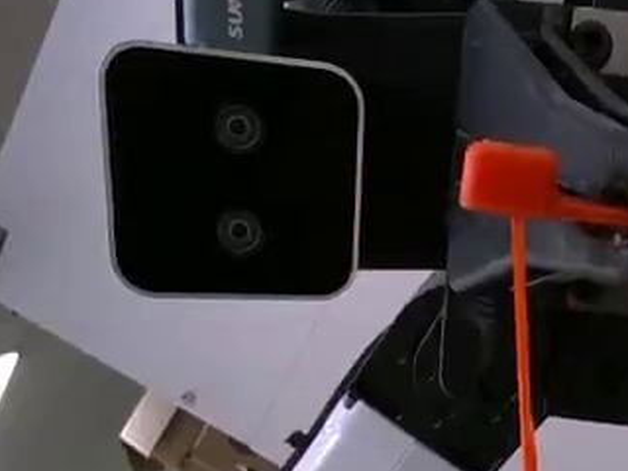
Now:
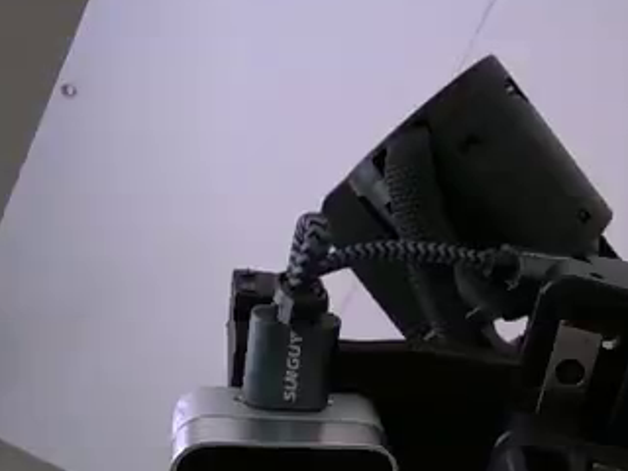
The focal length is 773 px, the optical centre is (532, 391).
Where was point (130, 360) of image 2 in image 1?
hidden
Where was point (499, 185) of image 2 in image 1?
moved
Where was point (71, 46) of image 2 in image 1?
out of view
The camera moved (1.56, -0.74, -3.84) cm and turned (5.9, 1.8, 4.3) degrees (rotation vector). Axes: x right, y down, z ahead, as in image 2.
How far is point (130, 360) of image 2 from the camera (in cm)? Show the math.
Match in image 1: hidden, so can't triangulate
Estimated depth ~ 86.1 cm
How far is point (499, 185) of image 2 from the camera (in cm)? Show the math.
Match in image 1: it moved, so can't triangulate
Estimated depth ~ 20.6 cm
